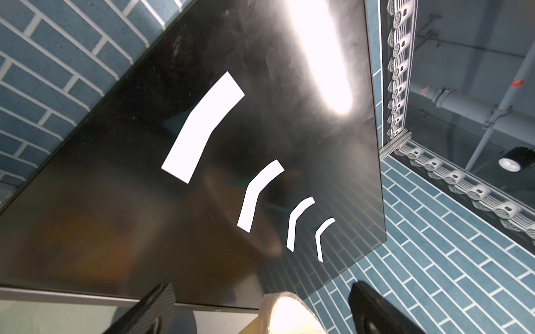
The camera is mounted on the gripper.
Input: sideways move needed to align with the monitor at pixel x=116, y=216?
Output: 0.121 m to the left, approximately.
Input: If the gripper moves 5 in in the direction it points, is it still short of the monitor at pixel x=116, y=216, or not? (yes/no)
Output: no
